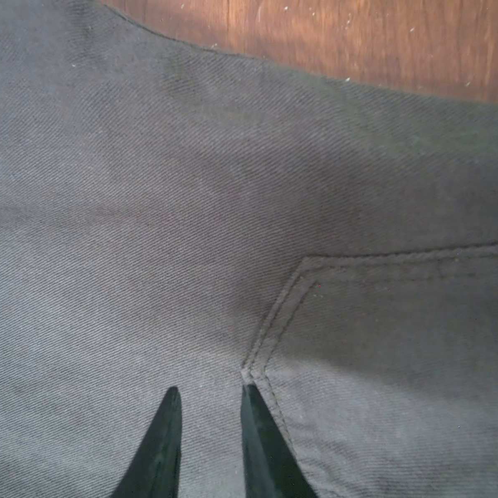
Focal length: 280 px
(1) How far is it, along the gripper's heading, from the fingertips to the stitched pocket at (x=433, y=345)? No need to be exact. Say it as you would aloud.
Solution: Twenty-seven millimetres
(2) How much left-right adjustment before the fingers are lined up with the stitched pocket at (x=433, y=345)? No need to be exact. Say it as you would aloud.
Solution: Ninety-six millimetres right
